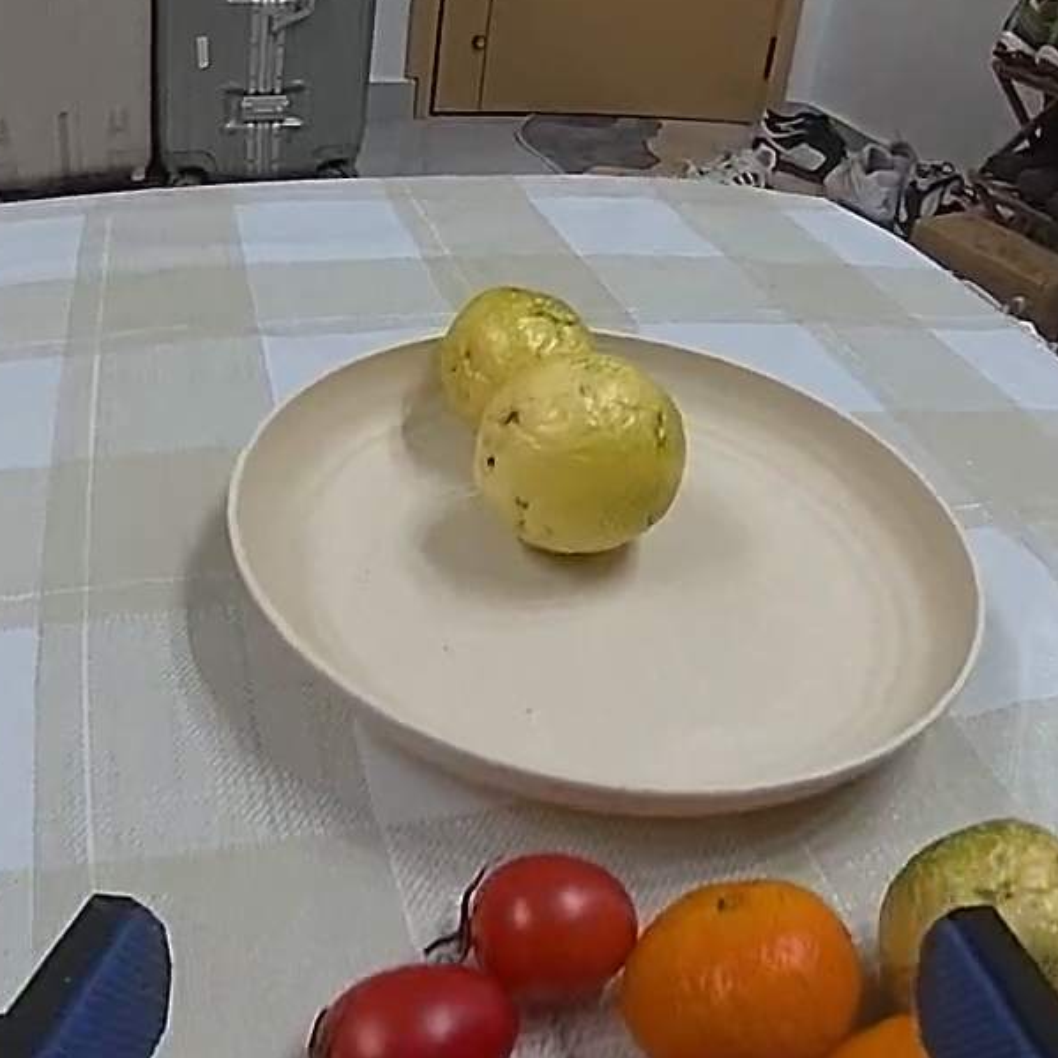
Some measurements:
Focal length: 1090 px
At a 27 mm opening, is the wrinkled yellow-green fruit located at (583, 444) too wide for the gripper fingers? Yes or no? Yes.
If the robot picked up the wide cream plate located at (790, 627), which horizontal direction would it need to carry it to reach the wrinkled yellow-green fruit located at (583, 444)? Left.
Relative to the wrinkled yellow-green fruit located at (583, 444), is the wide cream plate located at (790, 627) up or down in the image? Down.
